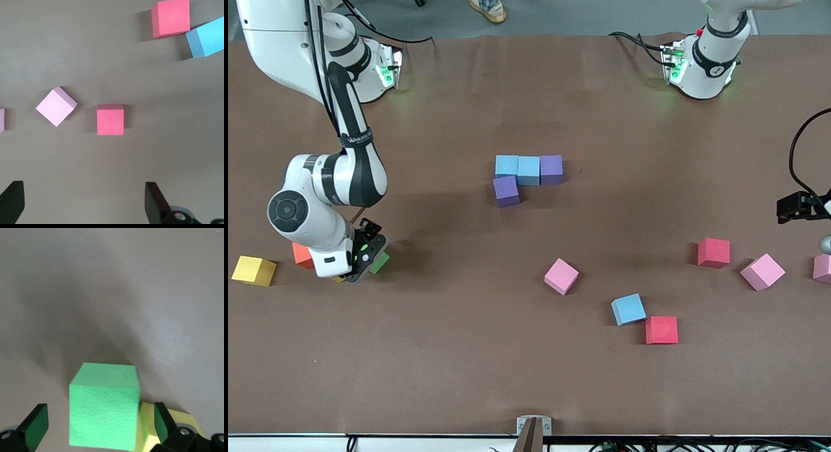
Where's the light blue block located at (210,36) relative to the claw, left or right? Right, that's it.
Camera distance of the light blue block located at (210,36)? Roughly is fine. It's about 41 centimetres away.
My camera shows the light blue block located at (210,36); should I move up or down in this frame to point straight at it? Move the hand up.
